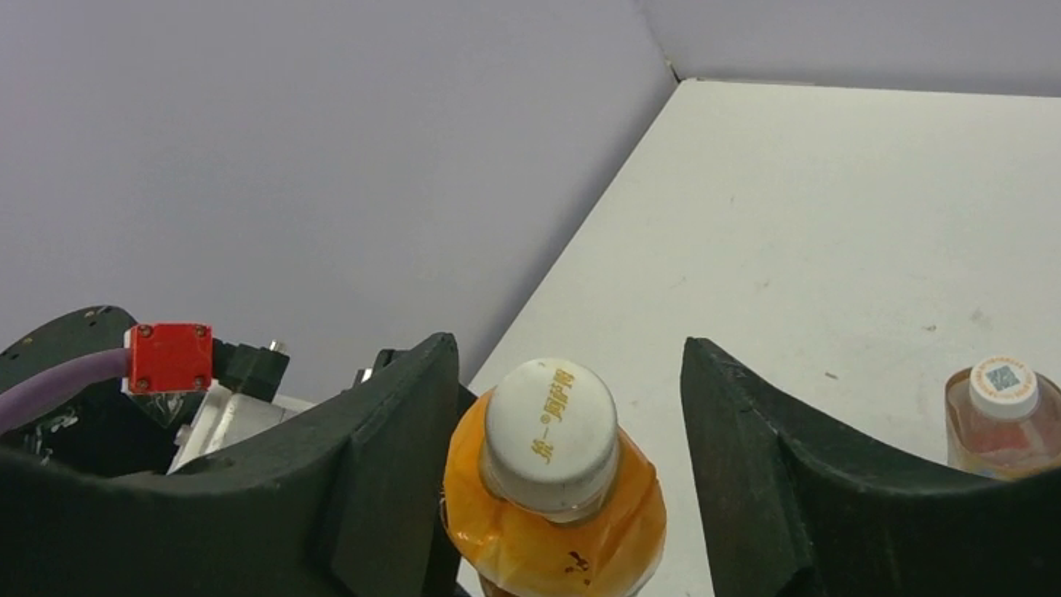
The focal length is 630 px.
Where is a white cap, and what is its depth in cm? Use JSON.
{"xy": [1003, 377], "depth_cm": 32.4}
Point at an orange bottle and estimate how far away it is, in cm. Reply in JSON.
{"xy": [552, 492], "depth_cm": 13.9}
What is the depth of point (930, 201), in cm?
61.2
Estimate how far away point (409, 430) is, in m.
0.106
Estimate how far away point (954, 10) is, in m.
0.602
